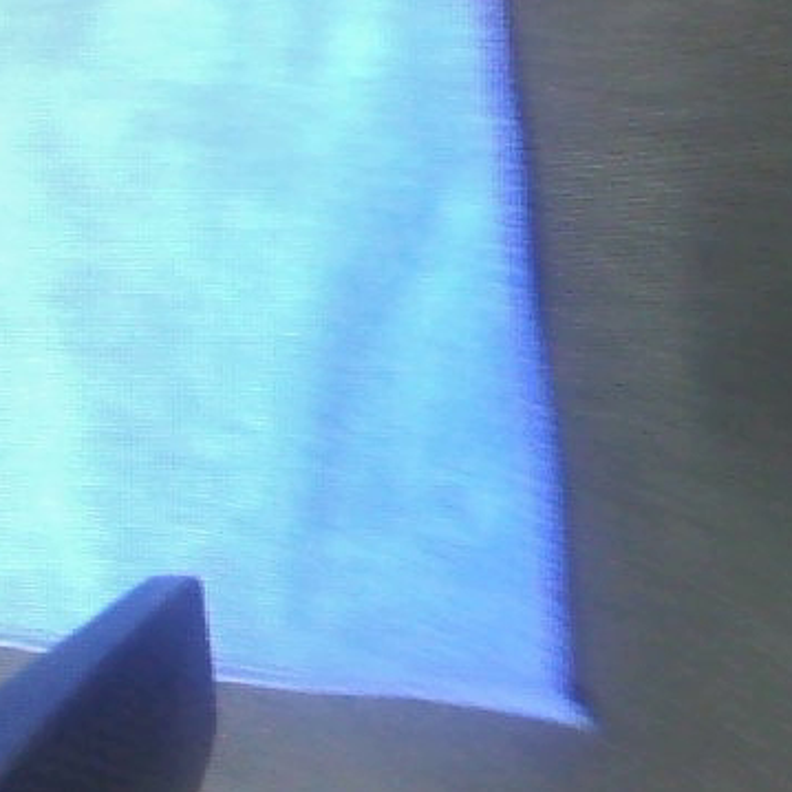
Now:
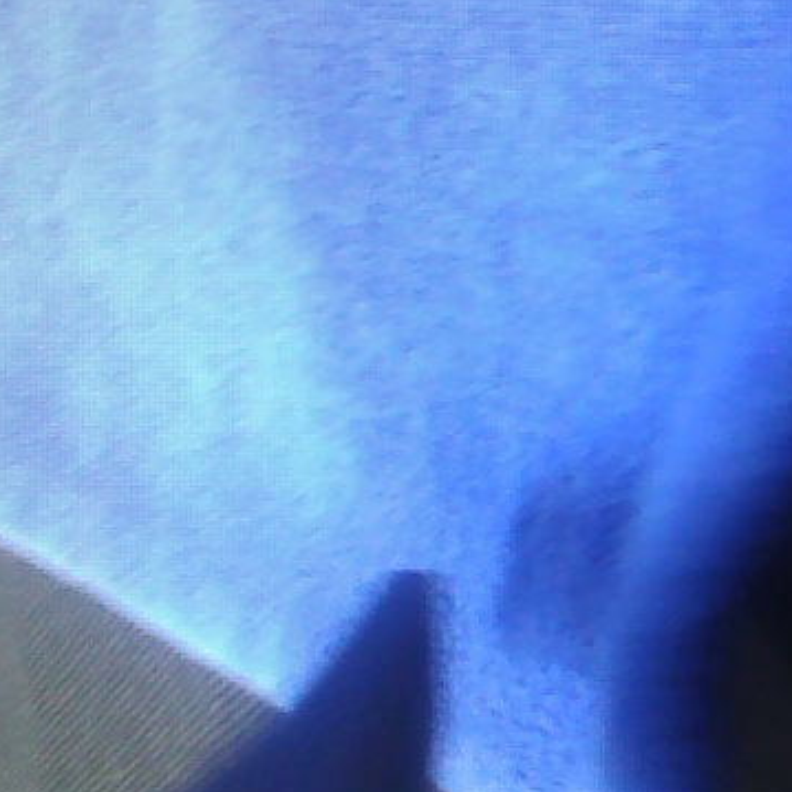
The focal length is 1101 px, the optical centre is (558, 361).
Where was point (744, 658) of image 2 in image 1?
on the gripper
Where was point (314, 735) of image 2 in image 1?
on the gripper
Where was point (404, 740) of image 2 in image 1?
on the gripper
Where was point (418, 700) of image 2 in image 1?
on the gripper
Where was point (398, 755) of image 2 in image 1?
on the gripper
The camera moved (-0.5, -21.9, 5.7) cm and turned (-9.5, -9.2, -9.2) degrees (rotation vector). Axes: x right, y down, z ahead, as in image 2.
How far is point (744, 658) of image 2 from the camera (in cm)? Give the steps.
Same point in image 1: it moves with the camera, so can't triangulate
Estimated depth ≈ 9.4 cm
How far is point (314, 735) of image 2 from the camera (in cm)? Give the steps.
Same point in image 1: it moves with the camera, so can't triangulate
Estimated depth ≈ 8.3 cm
